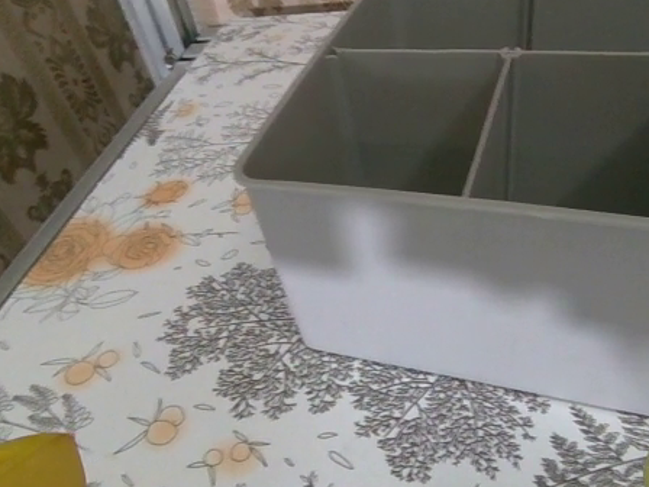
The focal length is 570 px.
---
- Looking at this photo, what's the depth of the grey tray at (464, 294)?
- 15.0 cm
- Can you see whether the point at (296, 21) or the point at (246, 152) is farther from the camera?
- The point at (296, 21)
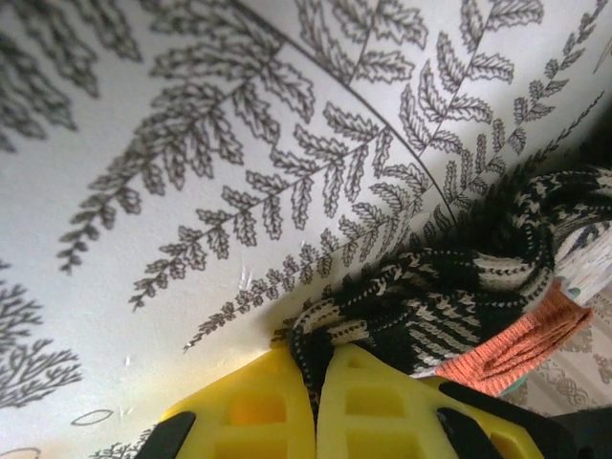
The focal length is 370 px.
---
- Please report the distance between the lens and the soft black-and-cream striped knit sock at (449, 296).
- 8.5 cm
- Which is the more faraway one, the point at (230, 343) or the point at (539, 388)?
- The point at (539, 388)
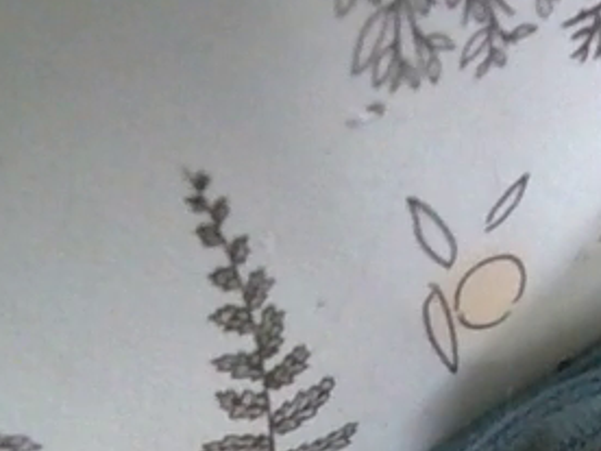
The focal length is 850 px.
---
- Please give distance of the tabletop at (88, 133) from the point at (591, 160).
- 3.9 cm
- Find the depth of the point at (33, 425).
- 5.9 cm
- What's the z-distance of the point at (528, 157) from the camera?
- 6.4 cm
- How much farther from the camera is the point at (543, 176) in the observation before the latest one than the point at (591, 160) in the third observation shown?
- 2.6 cm
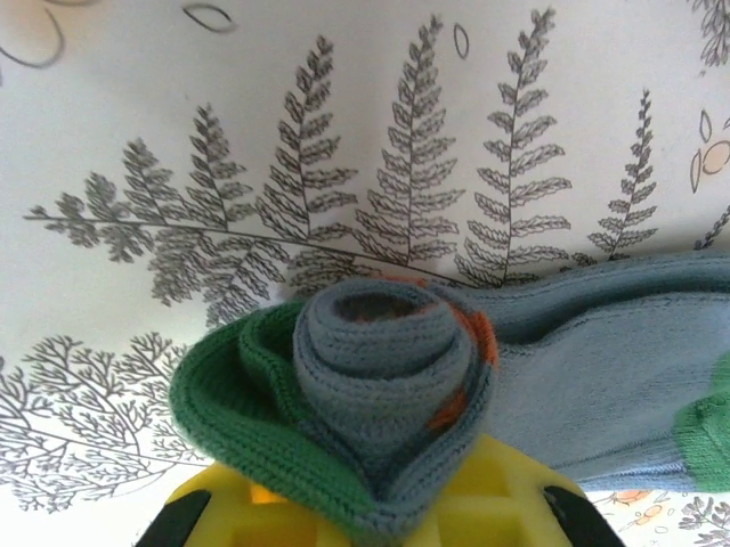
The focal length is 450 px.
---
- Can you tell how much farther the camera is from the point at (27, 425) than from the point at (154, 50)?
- 2.7 cm
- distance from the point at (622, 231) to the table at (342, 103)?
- 7.2 cm
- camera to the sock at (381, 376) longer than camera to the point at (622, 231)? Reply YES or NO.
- NO
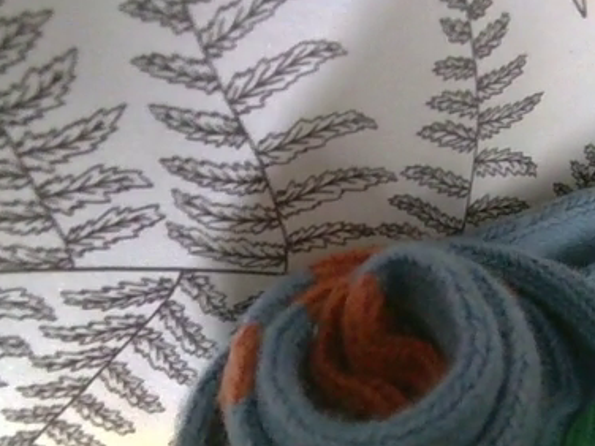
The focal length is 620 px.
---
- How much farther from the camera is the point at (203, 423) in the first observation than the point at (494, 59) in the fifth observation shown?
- 11.8 cm
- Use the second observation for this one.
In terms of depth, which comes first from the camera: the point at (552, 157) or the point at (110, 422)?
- The point at (110, 422)
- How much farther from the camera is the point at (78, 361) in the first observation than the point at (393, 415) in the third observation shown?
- 15.2 cm
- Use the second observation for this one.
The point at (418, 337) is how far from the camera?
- 9.1 cm
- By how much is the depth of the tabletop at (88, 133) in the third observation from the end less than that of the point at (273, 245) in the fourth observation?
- 3.3 cm
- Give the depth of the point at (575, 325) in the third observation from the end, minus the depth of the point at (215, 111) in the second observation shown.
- 3.7 cm
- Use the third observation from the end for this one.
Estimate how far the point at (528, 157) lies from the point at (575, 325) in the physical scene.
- 2.1 cm
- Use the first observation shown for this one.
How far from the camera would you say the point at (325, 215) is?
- 14.4 cm
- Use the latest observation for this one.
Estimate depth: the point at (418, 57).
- 7.2 cm
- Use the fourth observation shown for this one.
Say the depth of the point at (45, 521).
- 10.6 cm
